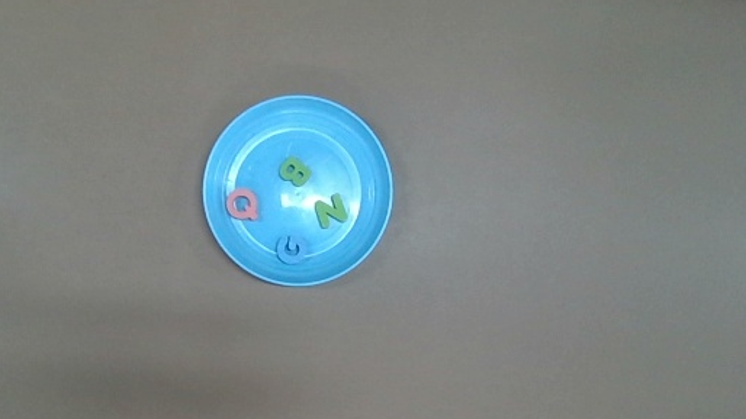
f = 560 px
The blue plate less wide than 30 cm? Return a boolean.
true

